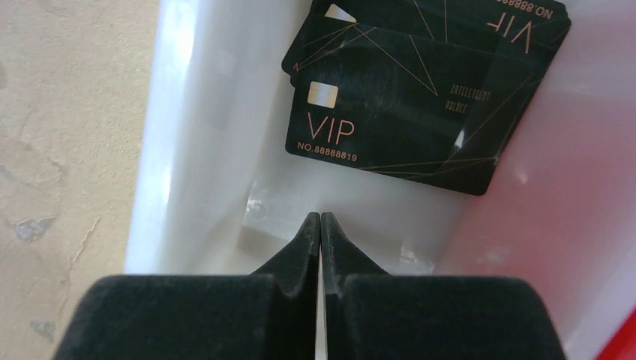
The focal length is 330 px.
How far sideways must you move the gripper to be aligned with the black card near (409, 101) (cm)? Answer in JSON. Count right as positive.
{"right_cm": 3.6}
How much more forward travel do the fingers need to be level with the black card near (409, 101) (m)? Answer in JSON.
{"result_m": 0.025}
